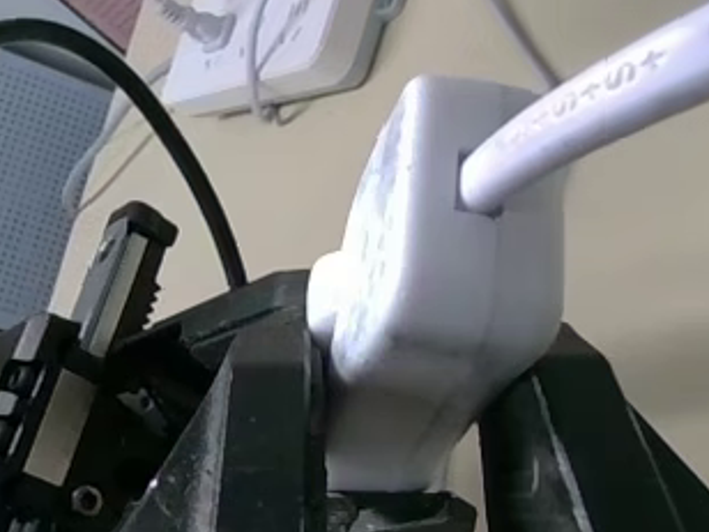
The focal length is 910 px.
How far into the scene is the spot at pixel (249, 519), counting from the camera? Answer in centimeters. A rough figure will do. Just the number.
6

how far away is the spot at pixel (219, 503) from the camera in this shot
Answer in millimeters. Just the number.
64

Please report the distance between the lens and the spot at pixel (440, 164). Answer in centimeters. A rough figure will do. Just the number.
7

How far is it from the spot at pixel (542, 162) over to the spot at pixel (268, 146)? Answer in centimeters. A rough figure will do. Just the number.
40

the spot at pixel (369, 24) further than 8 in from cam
Yes

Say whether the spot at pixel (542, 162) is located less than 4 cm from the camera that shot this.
No

